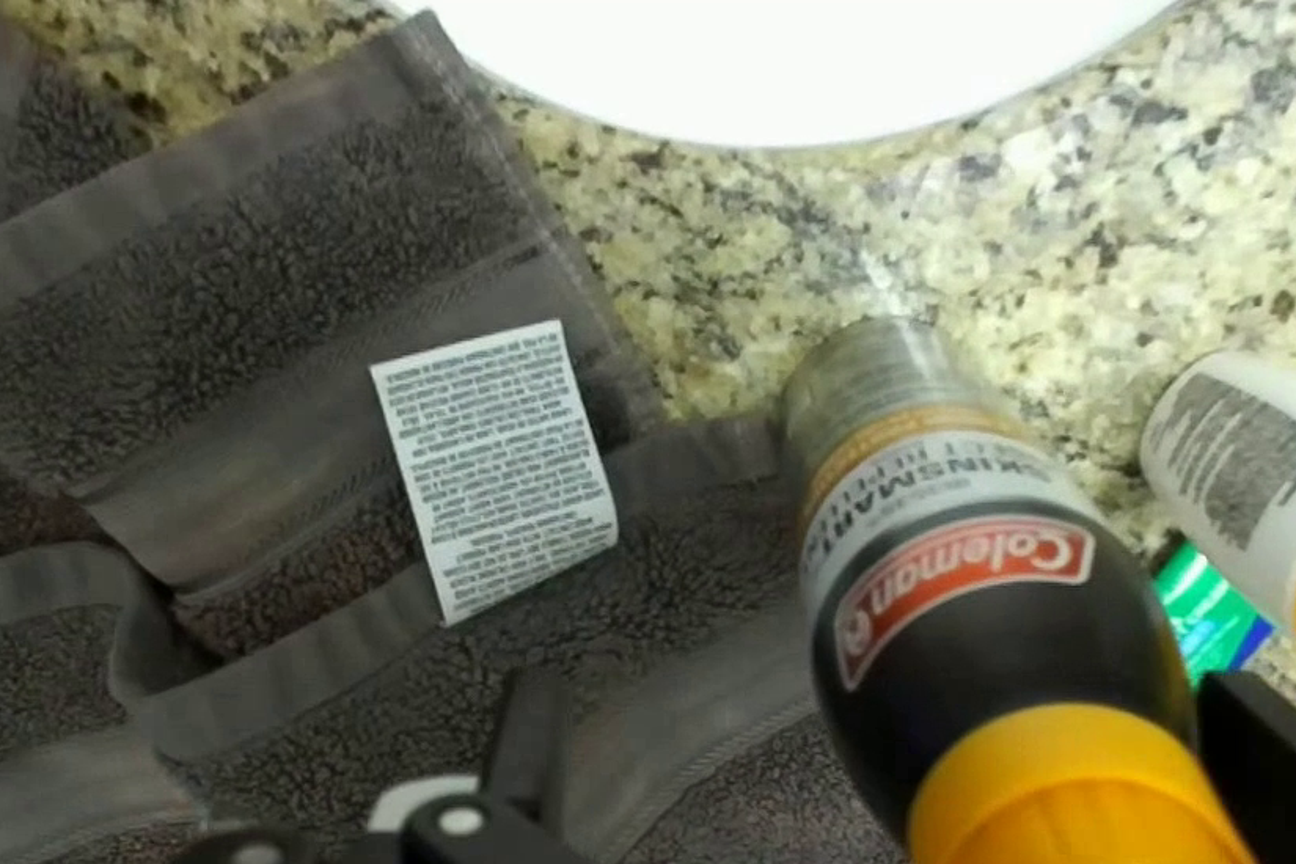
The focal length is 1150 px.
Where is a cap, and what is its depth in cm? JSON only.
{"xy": [1094, 834], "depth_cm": 11.6}
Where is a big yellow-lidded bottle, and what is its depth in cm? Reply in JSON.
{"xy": [999, 644], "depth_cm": 14.2}
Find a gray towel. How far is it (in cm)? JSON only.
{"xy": [277, 457], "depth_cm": 26.8}
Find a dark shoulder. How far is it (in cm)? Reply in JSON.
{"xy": [944, 709], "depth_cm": 14.0}
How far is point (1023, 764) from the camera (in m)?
0.125
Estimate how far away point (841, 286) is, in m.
0.279
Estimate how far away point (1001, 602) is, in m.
0.146
